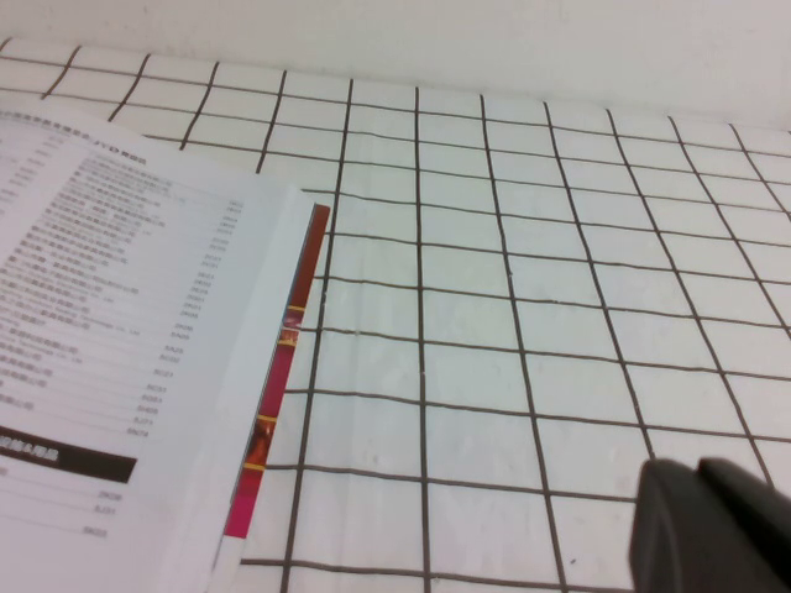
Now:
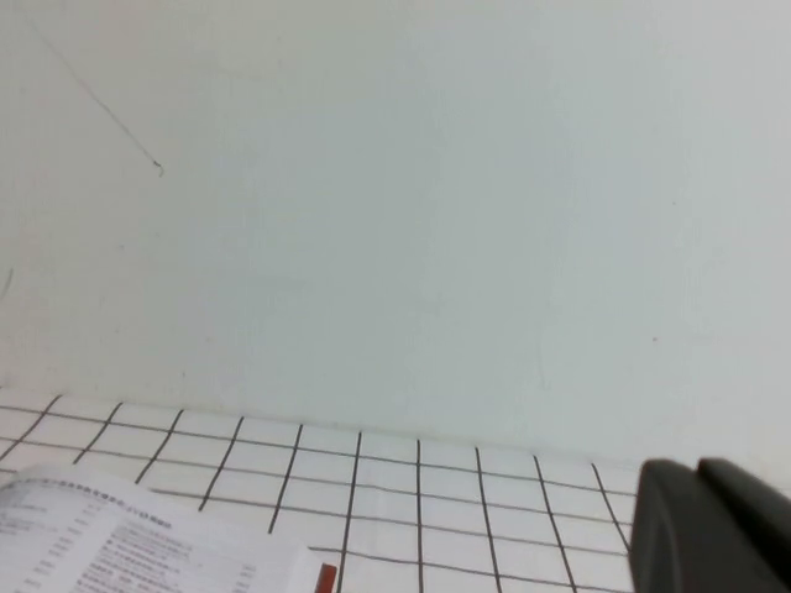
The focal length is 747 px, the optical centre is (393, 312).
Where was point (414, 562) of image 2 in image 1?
[412, 203]
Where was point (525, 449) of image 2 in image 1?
[535, 95]
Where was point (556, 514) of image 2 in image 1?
[564, 158]
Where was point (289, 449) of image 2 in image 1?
[273, 95]
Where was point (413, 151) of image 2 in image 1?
out of view
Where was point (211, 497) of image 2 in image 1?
[191, 140]
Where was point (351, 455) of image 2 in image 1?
[342, 102]
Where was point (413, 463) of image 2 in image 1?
[411, 111]
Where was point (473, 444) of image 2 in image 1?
[478, 91]
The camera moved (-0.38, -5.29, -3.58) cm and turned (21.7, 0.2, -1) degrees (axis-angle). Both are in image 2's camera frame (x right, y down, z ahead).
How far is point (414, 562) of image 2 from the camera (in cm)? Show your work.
Same point in image 1: (412, 203)
Lens distortion: small
Corrected for the turn = (412, 203) rotated by (-21.7, -0.2, 1) degrees = (409, 490)
Disparity in y = 490 - 562 = -72 px
Pixels from centre = 490 - 312 = 178 px
Depth = (focal length * move down - pixels from centre * move ahead) / disparity = (747 * (-5.29) - 178 * (-3.58)) / (-72) = (-3951.63 - (-637.24)) / (-72) = -3314.39 / (-72) = 46.0 cm
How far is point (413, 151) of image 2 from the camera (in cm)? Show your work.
Same point in image 1: out of view, so can't triangulate
Depth ~ 52.9 cm
